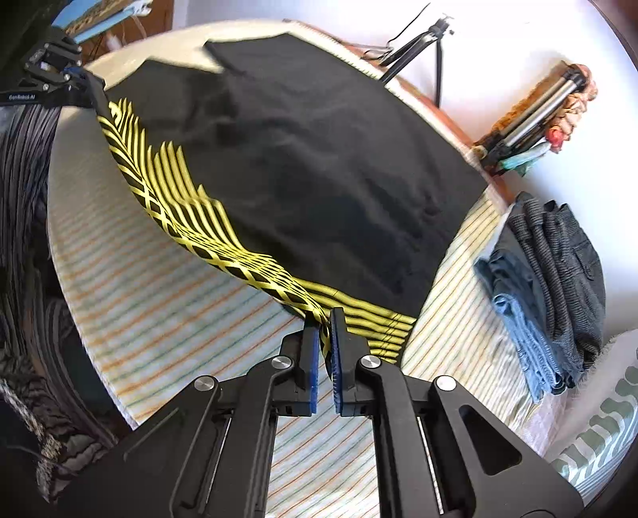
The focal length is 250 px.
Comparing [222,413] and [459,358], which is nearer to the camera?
[222,413]

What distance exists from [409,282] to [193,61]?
16.22 inches

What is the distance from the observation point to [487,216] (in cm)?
27.8

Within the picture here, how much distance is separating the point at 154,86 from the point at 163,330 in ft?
0.958

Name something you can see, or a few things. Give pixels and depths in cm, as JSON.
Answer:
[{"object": "striped sheet", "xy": [167, 302], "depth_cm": 13.6}]

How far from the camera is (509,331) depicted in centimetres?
20.5

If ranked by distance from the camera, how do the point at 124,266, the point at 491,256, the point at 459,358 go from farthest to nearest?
the point at 491,256
the point at 459,358
the point at 124,266

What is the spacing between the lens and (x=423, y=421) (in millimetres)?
60

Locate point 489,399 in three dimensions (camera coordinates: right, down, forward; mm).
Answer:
(169, 146, 166)

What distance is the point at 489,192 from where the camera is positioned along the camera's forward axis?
1.054 ft

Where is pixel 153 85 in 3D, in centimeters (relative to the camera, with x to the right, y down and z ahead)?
(-21.3, -21.5, 20.0)

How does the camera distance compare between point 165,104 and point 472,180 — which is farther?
point 472,180

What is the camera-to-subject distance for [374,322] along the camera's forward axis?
16.7 centimetres

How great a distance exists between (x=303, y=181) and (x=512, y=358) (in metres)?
0.296

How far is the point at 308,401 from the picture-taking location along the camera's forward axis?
0.208 ft

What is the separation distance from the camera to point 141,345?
0.118m

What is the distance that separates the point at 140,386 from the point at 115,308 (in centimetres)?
5.6

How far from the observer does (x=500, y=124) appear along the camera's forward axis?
0.319 metres
